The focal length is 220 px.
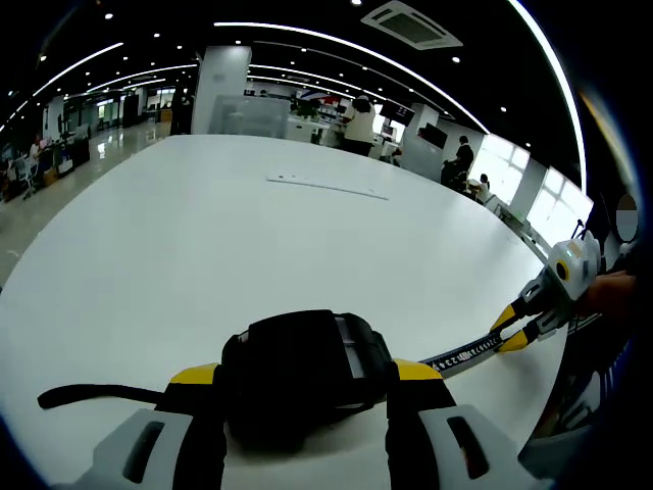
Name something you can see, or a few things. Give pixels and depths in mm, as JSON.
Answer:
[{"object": "tape measure case", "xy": [307, 373], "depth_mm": 70}]

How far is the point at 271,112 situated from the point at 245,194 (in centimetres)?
105.8

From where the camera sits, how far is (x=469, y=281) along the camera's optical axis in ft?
1.01

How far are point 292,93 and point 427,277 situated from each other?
268.45 inches

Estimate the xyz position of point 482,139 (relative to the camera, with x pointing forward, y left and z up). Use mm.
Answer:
(3967, -4643, 3311)

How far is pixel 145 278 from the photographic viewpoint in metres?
0.17

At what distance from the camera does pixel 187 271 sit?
0.19 m

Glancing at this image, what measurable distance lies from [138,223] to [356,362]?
12.04 inches

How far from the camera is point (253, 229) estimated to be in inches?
10.61

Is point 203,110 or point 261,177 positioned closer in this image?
point 261,177

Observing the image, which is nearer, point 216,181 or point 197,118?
point 216,181

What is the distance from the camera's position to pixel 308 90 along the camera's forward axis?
498.9 cm

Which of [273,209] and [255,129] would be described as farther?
[255,129]

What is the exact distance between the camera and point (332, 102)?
499.6cm

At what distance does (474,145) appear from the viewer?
425.7 centimetres

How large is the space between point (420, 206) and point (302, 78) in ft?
21.57

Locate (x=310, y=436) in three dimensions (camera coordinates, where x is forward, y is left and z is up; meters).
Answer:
(0.108, 0.002, -0.116)

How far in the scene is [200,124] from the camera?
3.64m
